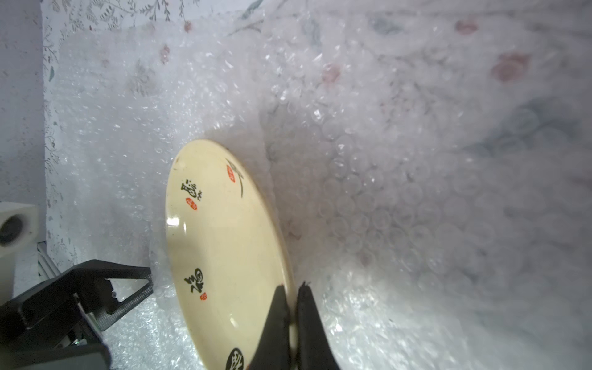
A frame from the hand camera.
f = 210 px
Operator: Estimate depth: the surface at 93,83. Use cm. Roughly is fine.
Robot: 28 cm
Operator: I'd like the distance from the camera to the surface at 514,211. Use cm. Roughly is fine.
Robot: 9 cm
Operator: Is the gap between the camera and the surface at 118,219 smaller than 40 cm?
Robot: Yes
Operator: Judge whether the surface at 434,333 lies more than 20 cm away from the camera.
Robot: No
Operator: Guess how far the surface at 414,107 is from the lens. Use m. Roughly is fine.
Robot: 0.10 m
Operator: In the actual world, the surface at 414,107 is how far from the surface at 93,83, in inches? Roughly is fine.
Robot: 15 in
